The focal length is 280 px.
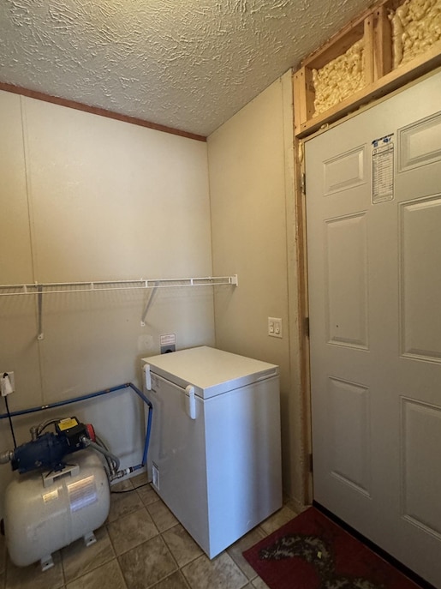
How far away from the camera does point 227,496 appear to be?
1447 mm

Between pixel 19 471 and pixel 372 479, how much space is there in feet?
5.88

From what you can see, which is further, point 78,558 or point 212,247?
point 212,247

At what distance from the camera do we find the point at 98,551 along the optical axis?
1.45 meters

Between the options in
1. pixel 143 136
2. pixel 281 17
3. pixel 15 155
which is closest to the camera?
pixel 281 17

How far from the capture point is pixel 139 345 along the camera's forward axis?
6.64ft

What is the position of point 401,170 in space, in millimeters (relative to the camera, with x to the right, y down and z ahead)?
(777, -538, 1270)

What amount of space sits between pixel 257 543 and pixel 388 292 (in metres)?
1.46

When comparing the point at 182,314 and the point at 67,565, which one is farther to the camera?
the point at 182,314

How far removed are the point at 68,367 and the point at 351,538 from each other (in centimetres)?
188

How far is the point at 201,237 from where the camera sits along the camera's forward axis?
2319 mm

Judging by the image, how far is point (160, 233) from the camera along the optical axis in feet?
6.95

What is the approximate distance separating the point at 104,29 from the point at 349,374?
2037mm

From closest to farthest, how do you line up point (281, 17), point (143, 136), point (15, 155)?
point (281, 17), point (15, 155), point (143, 136)

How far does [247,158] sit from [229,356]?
4.49 ft

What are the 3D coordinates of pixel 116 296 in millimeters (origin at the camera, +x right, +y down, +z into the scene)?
(-741, 12, 1937)

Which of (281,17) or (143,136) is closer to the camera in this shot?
(281,17)

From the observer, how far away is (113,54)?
140cm

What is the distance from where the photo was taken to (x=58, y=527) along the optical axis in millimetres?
1322

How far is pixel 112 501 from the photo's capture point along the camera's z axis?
70.2 inches

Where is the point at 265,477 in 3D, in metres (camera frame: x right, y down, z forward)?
(0.25, 1.05, 1.62)

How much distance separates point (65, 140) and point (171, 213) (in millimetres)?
816

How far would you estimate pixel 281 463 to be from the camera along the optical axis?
175 cm
